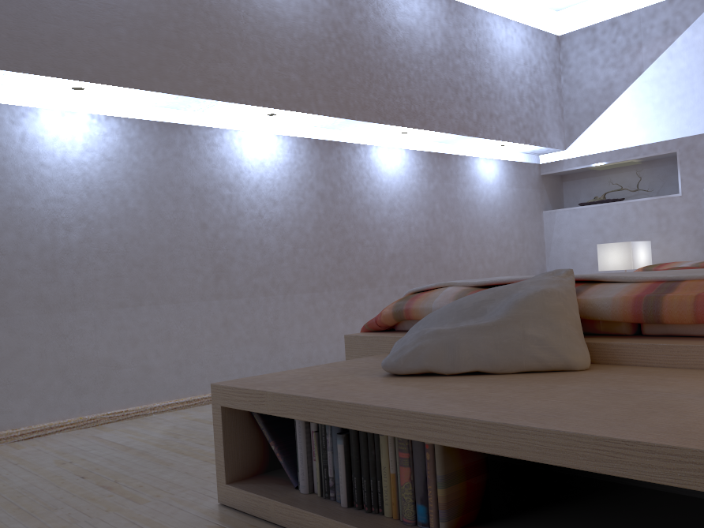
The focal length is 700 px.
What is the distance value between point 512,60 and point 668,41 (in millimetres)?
984

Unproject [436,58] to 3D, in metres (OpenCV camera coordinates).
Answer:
(0.50, -1.22, 4.16)

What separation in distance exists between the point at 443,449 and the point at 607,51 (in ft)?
14.0

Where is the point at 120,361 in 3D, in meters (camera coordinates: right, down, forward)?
(-0.99, 0.42, 3.01)

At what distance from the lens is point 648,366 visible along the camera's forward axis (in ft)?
5.18

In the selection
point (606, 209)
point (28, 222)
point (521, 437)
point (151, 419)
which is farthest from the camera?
point (606, 209)

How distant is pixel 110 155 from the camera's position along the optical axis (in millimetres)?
3034

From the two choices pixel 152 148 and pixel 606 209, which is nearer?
pixel 152 148

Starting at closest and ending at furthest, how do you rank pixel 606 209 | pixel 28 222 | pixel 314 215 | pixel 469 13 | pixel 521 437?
pixel 521 437, pixel 28 222, pixel 314 215, pixel 469 13, pixel 606 209

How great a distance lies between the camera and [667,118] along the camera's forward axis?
453cm

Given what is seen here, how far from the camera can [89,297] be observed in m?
2.94

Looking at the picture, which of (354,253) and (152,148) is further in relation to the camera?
(354,253)

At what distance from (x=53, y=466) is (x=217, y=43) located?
75.0 inches

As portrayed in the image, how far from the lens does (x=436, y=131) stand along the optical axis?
4.13 meters

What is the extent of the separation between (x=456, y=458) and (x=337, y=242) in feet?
8.49

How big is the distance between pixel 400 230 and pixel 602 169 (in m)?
1.83

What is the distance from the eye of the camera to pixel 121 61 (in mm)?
2855

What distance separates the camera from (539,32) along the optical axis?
493cm

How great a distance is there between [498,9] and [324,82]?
1.69 meters

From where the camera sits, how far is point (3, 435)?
2.67 metres

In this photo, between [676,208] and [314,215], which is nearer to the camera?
[314,215]

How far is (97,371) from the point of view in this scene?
294 centimetres

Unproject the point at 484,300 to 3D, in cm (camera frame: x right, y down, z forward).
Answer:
(34, 9, 179)
